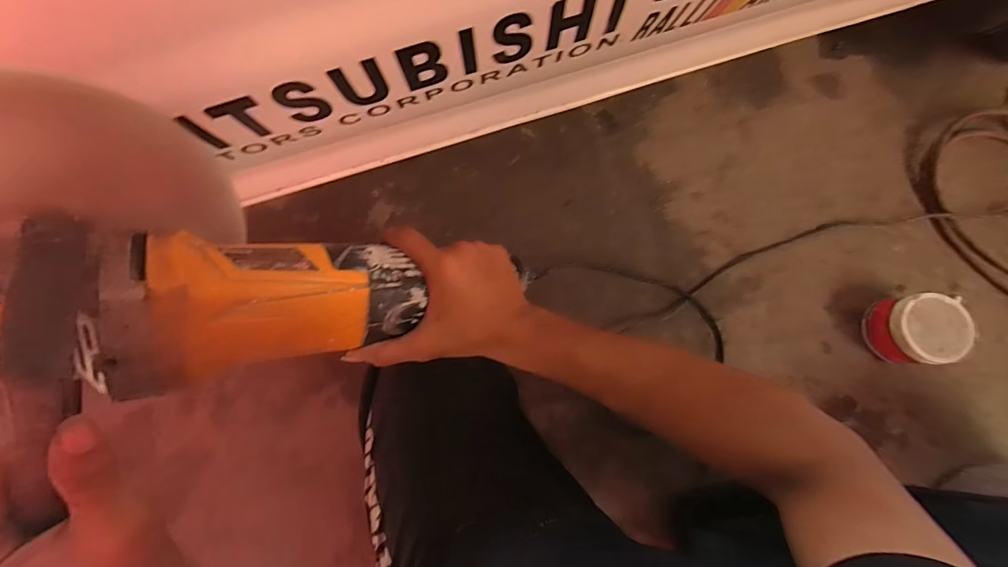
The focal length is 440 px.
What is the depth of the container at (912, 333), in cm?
69.7
